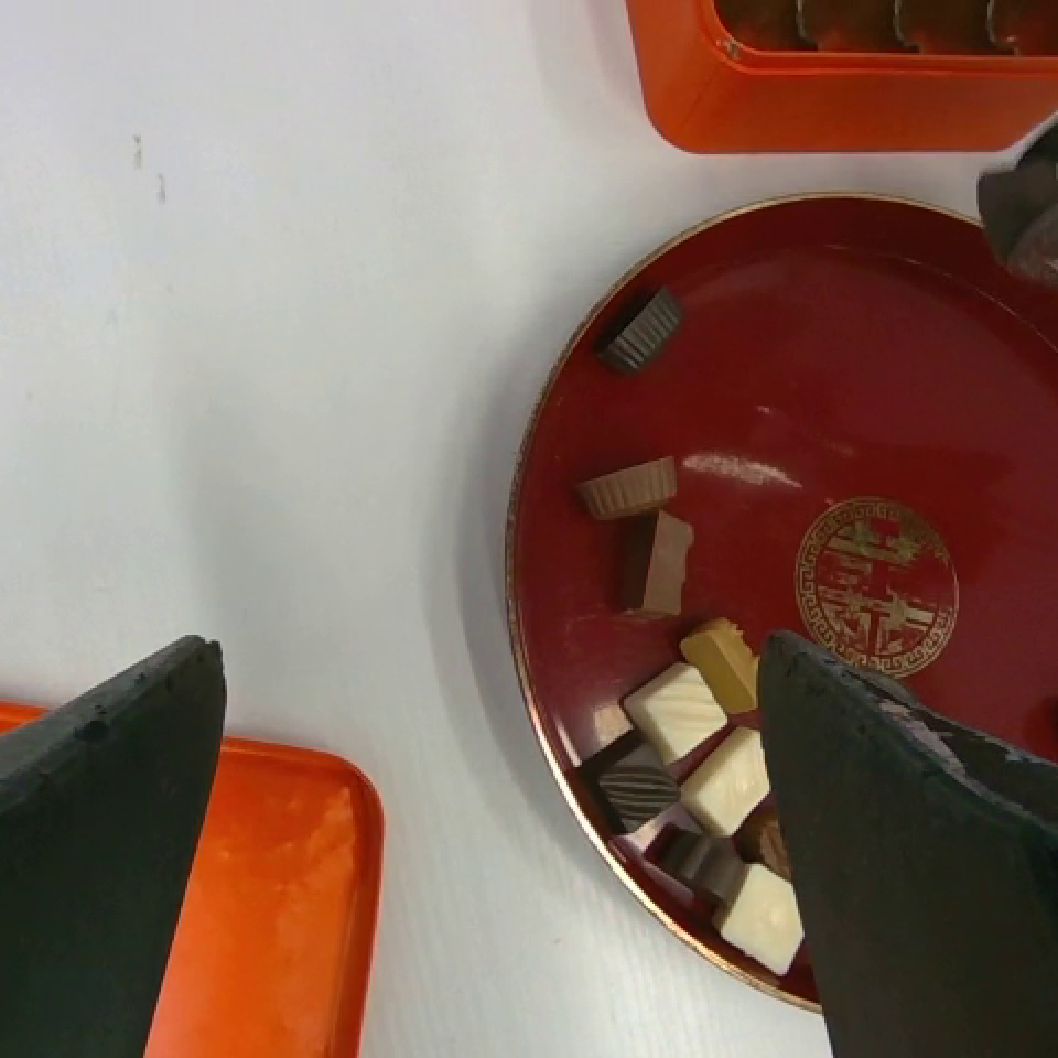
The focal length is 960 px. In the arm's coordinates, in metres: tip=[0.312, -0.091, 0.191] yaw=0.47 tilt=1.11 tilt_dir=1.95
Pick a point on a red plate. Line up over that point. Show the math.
Red plate: at (884, 391)
Going straight down, the gripper lands at: (396, 700)
Offset right in the image ≈ 0.192 m
Offset up in the image ≈ 0.122 m
Image right, in the arm's axes = (cos(yaw), sin(yaw)) = (cos(0.47), sin(0.47)) = (0.892, 0.453)
Image up, in the arm's axes = (-sin(yaw), cos(yaw)) = (-0.453, 0.892)
Move = offset right · image right + offset up · image up = 0.192 · (0.892, 0.453) + 0.122 · (-0.453, 0.892) = (0.116, 0.196) m
Goal = tip + move = (0.312, -0.091) + (0.116, 0.196) = (0.428, 0.105) m
Length of the move = √(0.116² + 0.196²) = 0.228 m
Lined up already (within 0.02 m)? 0.228 ≥ 0.02, so no
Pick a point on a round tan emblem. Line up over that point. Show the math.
Round tan emblem: at (878, 583)
Going straight down, the gripper lands at: (396, 700)
Offset right in the image ≈ 0.182 m
Offset up in the image ≈ 0.044 m
Image right, in the arm's axes = (cos(yaw), sin(yaw)) = (cos(0.47), sin(0.47)) = (0.892, 0.453)
Image up, in the arm's axes = (-sin(yaw), cos(yaw)) = (-0.453, 0.892)
Move = offset right · image right + offset up · image up = 0.182 · (0.892, 0.453) + 0.044 · (-0.453, 0.892) = (0.142, 0.122) m
Goal = tip + move = (0.312, -0.091) + (0.142, 0.122) = (0.454, 0.031) m
Length of the move = √(0.142² + 0.122²) = 0.187 m
Lined up already (within 0.02 m)? 0.187 ≥ 0.02, so no
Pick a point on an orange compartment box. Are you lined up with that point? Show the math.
Orange compartment box: at (741, 100)
Going straight down, the gripper lands at: (396, 700)
Offset right in the image ≈ 0.120 m
Offset up in the image ≈ 0.218 m
Image right, in the arm's axes = (cos(yaw), sin(yaw)) = (cos(0.47), sin(0.47)) = (0.892, 0.453)
Image up, in the arm's axes = (-sin(yaw), cos(yaw)) = (-0.453, 0.892)
Move = offset right · image right + offset up · image up = 0.120 · (0.892, 0.453) + 0.218 · (-0.453, 0.892) = (0.008, 0.249) m
Goal = tip + move = (0.312, -0.091) + (0.008, 0.249) = (0.320, 0.158) m
Length of the move = √(0.008² + 0.249²) = 0.249 m
Lined up (within 0.02 m)? 0.249 ≥ 0.02, so no
